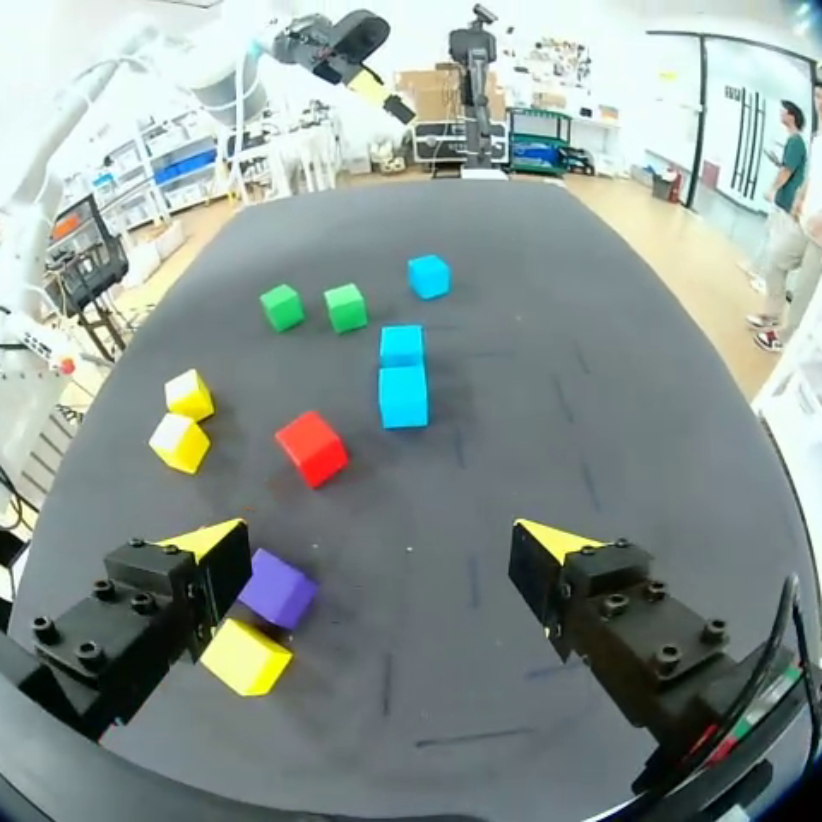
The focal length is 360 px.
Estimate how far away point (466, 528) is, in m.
0.20
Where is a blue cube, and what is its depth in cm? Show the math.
Pixel: (403, 386)
Edges: (401, 366), (405, 426)
Apparent span = sqrt((405 - 401)^2 + (426 - 366)^2) = 60 px
Real span: about 4.0 cm
Distance from the camera = focal length * real span / apparent span = 360 * 4.0 / 60 = 24.0 cm
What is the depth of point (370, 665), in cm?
14.8
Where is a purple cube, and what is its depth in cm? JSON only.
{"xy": [276, 591], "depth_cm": 15.1}
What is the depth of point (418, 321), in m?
0.32
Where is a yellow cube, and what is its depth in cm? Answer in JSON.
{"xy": [178, 440], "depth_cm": 22.0}
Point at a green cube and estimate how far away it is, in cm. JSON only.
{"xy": [281, 303], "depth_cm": 32.1}
